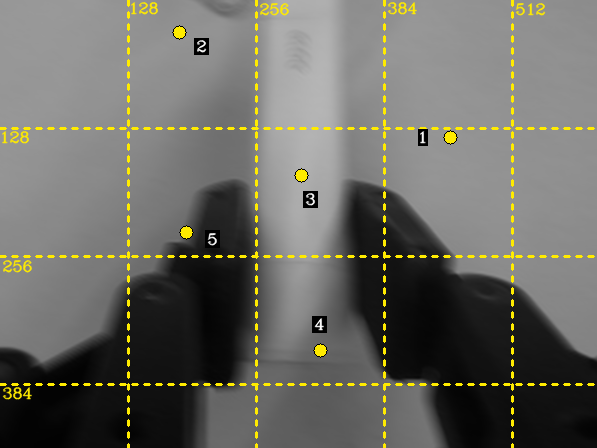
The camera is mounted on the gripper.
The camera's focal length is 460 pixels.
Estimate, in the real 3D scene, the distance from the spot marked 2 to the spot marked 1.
My estimate is 10.0cm.
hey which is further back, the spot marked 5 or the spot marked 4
The spot marked 5 lies farther out.
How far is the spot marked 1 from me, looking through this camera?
It's roughly 15.6cm from the lens.
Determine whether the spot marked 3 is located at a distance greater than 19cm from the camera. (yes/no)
no
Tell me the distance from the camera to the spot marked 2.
Estimated at 15.5cm.
